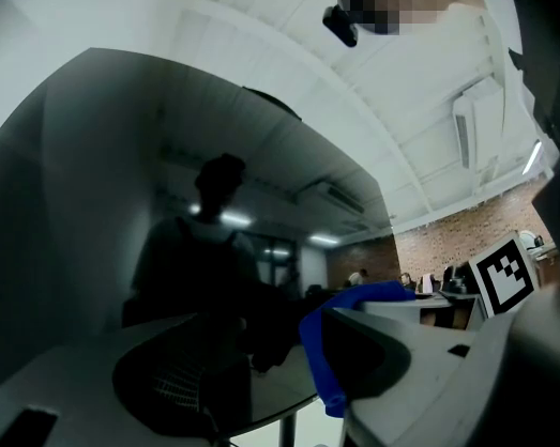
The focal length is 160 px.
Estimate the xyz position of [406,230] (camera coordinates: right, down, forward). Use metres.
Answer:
(3.637, 0.169, 4.041)

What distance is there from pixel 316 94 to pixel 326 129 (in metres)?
0.48

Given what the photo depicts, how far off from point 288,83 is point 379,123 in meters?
1.09

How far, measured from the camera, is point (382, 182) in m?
2.81

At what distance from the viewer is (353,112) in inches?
60.51

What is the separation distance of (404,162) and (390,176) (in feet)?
1.67

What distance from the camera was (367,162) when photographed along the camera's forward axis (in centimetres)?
230.4

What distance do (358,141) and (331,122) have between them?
1.702 ft

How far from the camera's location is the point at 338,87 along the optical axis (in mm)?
1182

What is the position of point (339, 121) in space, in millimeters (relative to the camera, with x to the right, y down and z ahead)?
(696, -1176, 1651)

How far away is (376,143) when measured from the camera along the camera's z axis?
1.95 m

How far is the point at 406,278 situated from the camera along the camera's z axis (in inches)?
145.93

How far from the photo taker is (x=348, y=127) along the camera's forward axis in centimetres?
173.0

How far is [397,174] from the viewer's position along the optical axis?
8.472 feet

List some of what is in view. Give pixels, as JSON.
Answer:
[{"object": "cloth", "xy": [315, 347]}]
